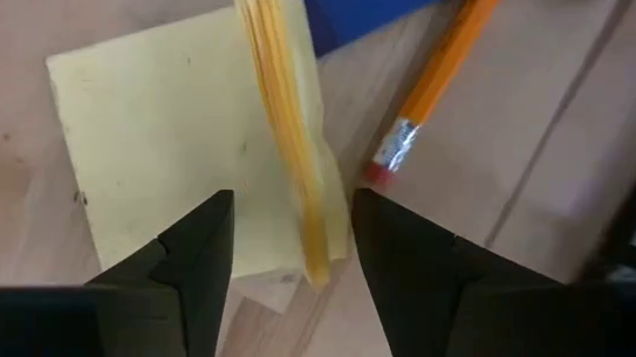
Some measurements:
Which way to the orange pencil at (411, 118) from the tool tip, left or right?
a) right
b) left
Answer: a) right
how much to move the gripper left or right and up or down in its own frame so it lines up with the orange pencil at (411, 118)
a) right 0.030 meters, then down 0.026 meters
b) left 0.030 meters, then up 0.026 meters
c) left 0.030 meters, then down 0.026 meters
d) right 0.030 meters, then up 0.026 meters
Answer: d) right 0.030 meters, then up 0.026 meters
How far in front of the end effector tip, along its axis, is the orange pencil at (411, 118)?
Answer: 0.005 meters.
